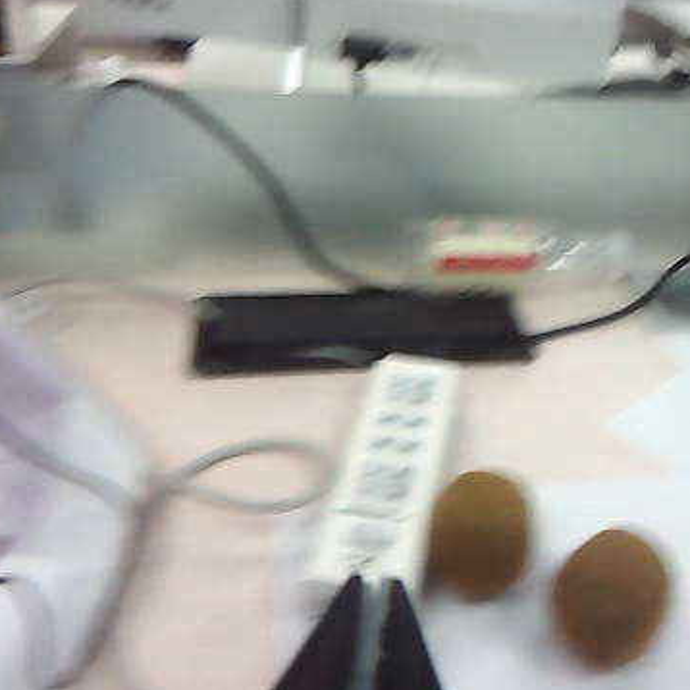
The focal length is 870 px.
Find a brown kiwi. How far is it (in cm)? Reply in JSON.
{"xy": [611, 586], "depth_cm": 43.1}
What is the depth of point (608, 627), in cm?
42.4
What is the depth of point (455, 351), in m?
0.675
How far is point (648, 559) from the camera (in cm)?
44.5
